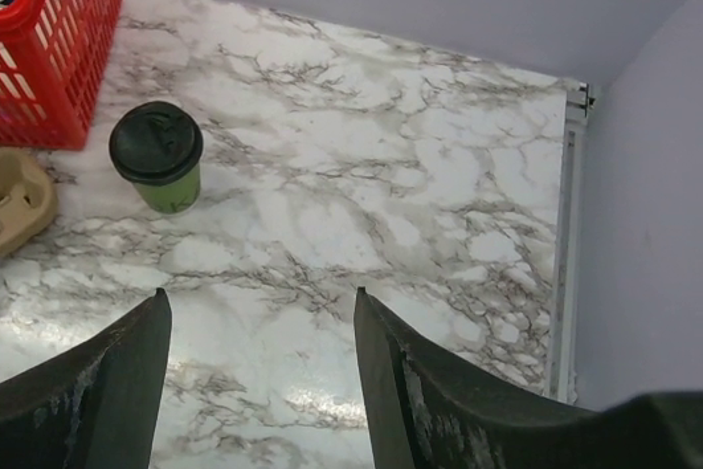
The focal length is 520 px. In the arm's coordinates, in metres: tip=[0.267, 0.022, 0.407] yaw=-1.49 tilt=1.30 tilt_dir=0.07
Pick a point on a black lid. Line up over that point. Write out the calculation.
Black lid: at (156, 142)
Going straight down, the gripper lands at: (268, 425)
Gap right in the image ≈ -0.107 m
Gap up in the image ≈ 0.247 m
Image right, in the arm's axes = (cos(yaw), sin(yaw)) = (cos(-1.49), sin(-1.49)) = (0.081, -0.997)
Image up, in the arm's axes = (-sin(yaw), cos(yaw)) = (0.997, 0.081)
Move = gap right * image right + gap up * image up = -0.107 * (0.081, -0.997) + 0.247 * (0.997, 0.081) = (0.238, 0.127) m
Goal = tip + move = (0.267, 0.022) + (0.238, 0.127) = (0.505, 0.149) m
Length of the move = sqrt(0.238^2 + 0.127^2) = 0.270 m
Lined up before the move (within 0.02 m)? 0.270 >= 0.02, so no
